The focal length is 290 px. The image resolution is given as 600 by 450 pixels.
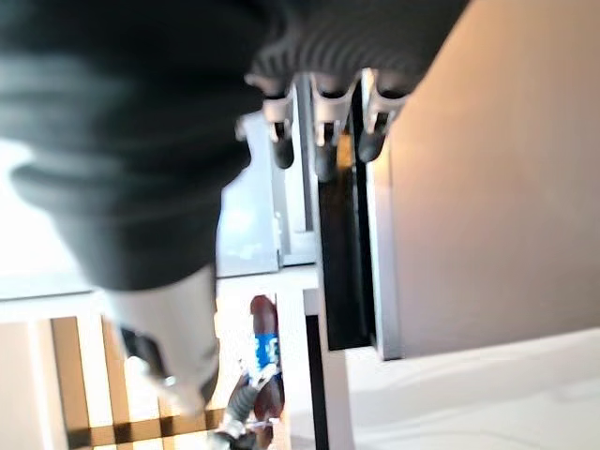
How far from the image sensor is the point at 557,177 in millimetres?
204

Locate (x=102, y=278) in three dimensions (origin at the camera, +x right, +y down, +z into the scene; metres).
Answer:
(-0.040, 0.009, 0.064)

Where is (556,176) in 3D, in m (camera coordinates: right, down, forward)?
(0.185, -0.042, 0.204)

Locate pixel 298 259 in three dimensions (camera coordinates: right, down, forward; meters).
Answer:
(0.023, 0.043, 0.593)

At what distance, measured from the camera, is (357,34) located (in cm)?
6.5

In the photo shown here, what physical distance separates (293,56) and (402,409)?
0.634 meters

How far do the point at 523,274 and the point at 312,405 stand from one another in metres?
0.438

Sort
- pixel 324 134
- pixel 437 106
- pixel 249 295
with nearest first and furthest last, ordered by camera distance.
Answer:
pixel 324 134 → pixel 437 106 → pixel 249 295

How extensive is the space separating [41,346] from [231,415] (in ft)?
2.410

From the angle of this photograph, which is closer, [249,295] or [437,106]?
[437,106]

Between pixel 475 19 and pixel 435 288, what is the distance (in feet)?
0.565

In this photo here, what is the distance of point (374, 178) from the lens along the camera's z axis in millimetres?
180

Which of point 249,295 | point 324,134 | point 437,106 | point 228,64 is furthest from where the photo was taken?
point 249,295

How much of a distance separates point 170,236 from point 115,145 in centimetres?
2.0

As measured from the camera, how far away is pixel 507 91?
19.3cm

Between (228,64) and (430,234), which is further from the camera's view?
(430,234)

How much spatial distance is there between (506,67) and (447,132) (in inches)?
2.37

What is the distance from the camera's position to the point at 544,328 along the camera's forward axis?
0.680 feet

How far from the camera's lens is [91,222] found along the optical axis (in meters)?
0.055

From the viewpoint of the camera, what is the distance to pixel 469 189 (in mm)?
193

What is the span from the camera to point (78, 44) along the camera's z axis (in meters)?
0.039

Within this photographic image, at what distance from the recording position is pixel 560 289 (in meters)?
0.208

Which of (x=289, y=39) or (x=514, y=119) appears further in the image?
(x=514, y=119)
